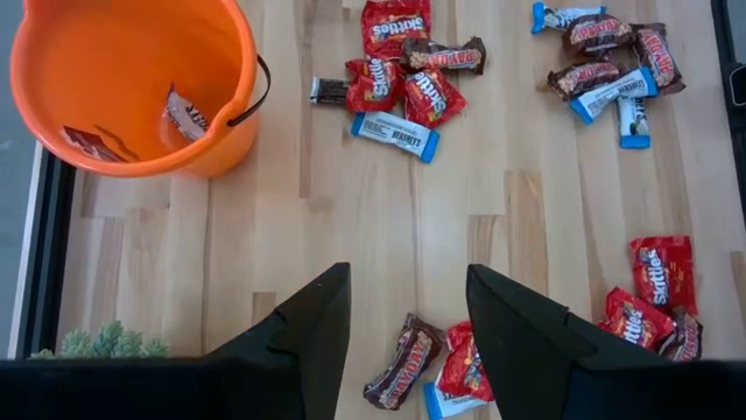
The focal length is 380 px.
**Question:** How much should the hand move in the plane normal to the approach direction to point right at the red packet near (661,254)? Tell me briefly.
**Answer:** Shift 29.3cm right and 12.2cm down.

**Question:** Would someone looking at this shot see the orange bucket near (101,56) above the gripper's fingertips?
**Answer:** Yes.

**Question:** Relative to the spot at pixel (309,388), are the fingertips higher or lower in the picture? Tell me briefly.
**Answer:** The fingertips are higher in the picture.

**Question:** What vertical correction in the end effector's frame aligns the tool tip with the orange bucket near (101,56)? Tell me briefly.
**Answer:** Move the gripper 7.2cm up.

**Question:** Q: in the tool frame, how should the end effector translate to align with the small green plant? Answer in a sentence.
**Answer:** To face the small green plant head-on, the hand should translate 21.1cm left and 13.8cm down.

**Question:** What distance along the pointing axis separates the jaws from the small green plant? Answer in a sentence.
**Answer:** Depth-wise, along the approach, the small green plant lies in front of the fingers by 14.2cm.

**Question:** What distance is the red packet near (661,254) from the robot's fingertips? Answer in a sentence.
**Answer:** The gap from the gripper tips to the red packet near (661,254) is around 41.2cm.

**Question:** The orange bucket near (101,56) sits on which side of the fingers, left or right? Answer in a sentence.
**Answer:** Horizontally, the orange bucket is offset from the gripper to the left.

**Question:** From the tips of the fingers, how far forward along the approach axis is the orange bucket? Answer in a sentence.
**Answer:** Projected onto the approach axis, the distance from the fingertips to the orange bucket comes to 24.4cm.

